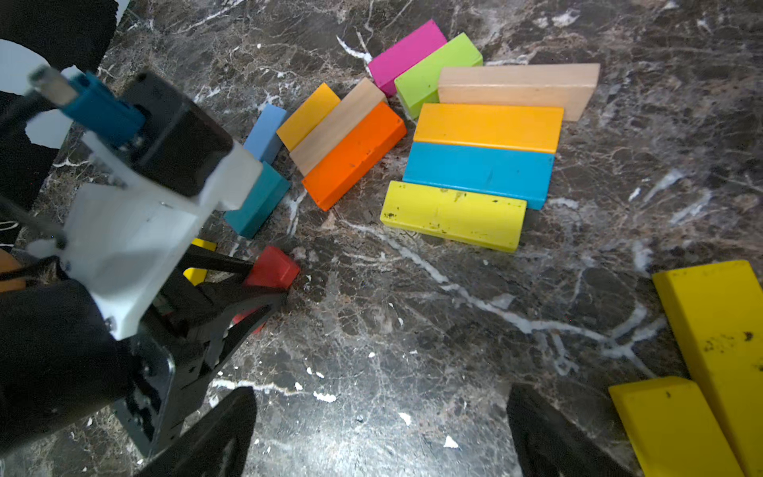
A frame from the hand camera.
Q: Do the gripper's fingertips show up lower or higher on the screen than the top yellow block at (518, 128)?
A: lower
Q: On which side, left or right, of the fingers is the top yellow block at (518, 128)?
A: right
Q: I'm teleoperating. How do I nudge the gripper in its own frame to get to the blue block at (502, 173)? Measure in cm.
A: 7.7 cm right, 5.0 cm up and 10.7 cm forward
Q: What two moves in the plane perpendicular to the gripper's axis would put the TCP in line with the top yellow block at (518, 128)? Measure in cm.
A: 8.8 cm right and 7.4 cm up
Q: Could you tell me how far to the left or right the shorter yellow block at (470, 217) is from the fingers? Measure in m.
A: 0.057 m right
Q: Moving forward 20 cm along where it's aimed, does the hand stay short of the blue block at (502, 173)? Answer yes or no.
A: no
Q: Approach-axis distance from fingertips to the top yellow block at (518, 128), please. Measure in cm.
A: 12.2 cm
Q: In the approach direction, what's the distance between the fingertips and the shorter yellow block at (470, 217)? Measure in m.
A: 0.096 m
